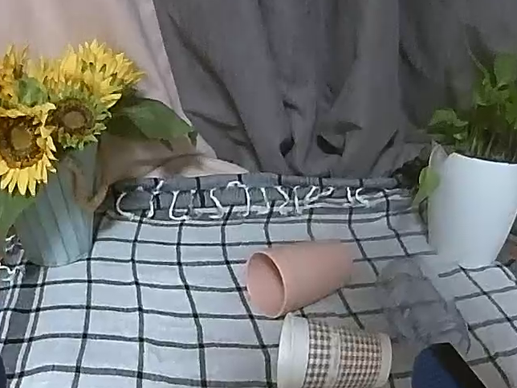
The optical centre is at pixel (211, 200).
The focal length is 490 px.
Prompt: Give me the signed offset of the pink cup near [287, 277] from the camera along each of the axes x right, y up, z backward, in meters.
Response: (0.080, -0.071, -0.490)

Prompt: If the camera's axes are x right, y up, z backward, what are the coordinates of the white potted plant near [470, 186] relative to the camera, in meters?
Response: (0.319, 0.025, -0.538)

